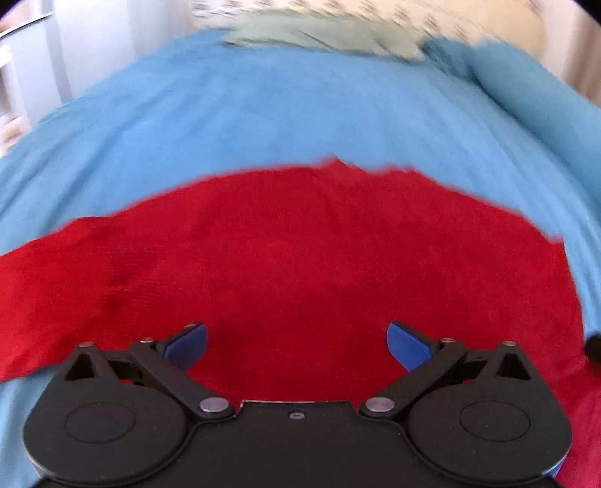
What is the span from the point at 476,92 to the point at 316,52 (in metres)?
0.51

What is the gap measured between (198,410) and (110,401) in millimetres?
24

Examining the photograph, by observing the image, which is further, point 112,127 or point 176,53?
point 176,53

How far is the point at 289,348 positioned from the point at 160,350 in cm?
7.4

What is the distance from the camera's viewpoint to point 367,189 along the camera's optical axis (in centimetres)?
23.7

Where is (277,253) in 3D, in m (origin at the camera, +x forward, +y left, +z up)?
(0.185, 0.013, 0.005)

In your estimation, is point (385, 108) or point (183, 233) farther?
point (385, 108)

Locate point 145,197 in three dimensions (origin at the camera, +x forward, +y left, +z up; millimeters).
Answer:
(227, 141, 59)

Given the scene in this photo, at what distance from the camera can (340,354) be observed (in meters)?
0.14

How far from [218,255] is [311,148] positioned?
173mm

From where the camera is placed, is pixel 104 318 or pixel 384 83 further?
pixel 384 83

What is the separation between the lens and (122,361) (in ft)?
0.26

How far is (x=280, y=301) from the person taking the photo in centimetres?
16.3

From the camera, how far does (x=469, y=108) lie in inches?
18.69

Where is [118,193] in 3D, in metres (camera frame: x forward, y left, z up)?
(0.232, 0.179, 0.067)

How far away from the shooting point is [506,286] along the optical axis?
17.6cm

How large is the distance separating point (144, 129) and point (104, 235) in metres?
0.21

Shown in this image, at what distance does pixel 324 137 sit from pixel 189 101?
25.0 centimetres

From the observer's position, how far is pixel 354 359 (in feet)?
0.47

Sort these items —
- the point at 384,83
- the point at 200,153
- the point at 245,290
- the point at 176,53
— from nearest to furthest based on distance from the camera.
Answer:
the point at 245,290
the point at 200,153
the point at 384,83
the point at 176,53

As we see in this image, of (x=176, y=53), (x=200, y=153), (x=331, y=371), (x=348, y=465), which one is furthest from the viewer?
(x=176, y=53)

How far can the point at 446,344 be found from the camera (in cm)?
8.9

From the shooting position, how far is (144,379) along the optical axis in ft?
0.26
